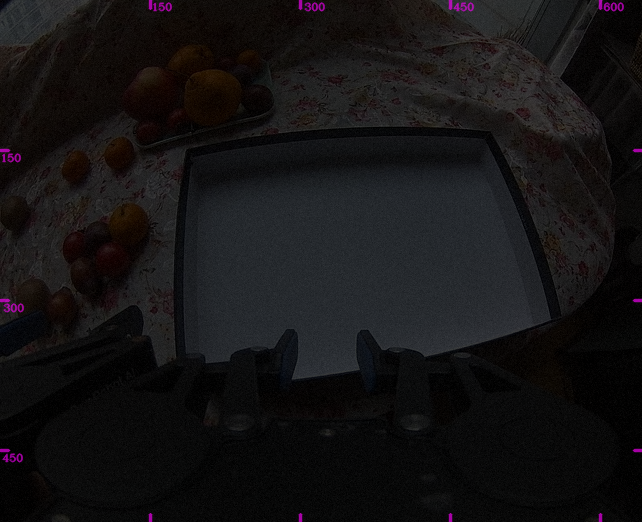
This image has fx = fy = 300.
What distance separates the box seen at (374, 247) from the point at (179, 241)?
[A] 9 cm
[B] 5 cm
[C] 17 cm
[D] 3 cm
[C] 17 cm
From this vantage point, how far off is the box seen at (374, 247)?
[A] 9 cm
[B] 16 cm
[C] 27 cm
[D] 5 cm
[C] 27 cm
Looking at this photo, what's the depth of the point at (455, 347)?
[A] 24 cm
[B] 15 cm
[A] 24 cm
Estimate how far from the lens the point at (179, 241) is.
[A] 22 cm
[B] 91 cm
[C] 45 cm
[A] 22 cm
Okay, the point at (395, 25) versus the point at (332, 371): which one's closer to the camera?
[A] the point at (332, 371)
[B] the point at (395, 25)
[A] the point at (332, 371)
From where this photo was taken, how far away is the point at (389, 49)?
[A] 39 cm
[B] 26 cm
[A] 39 cm
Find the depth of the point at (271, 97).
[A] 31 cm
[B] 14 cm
[A] 31 cm
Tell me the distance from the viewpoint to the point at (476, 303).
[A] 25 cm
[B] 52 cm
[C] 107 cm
[A] 25 cm
